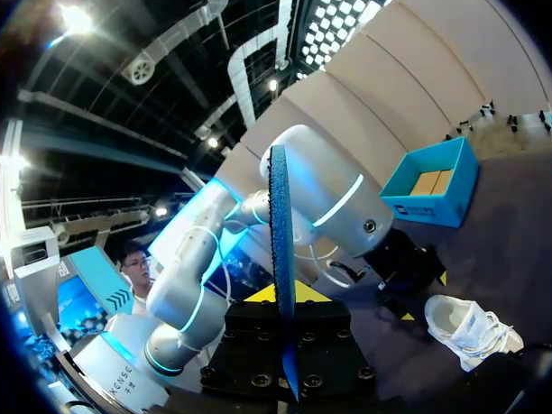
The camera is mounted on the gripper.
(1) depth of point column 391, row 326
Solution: 38.1 centimetres.
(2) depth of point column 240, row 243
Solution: 214.9 centimetres.
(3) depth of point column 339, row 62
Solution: 172.6 centimetres.
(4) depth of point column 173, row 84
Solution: 336.2 centimetres.
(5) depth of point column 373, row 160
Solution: 181.2 centimetres.
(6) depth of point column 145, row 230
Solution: 553.2 centimetres.
